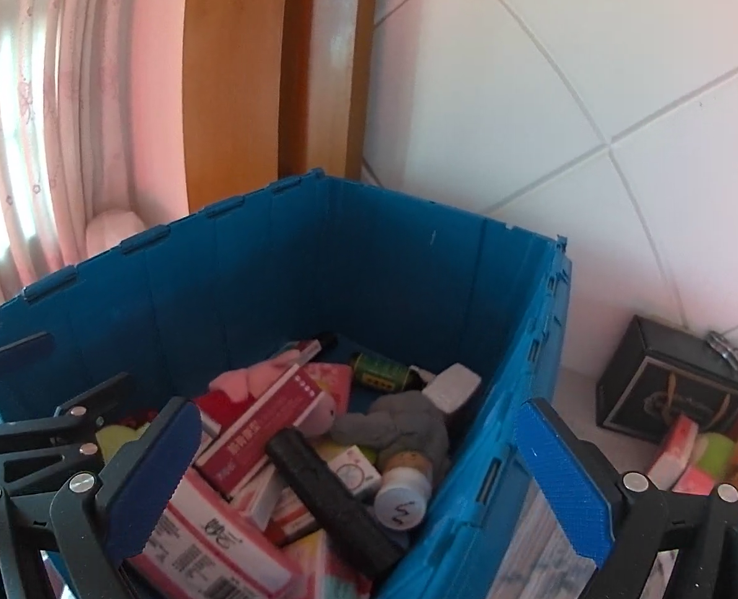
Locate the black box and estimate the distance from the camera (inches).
column 670, row 399, 18.1 in
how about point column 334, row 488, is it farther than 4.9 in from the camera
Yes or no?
yes
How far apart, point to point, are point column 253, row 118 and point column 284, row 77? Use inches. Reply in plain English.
The Euclidean distance from point column 253, row 118 to point column 284, row 77 measures 3.8 in.
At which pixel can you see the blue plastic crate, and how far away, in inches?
column 255, row 262, 19.9 in
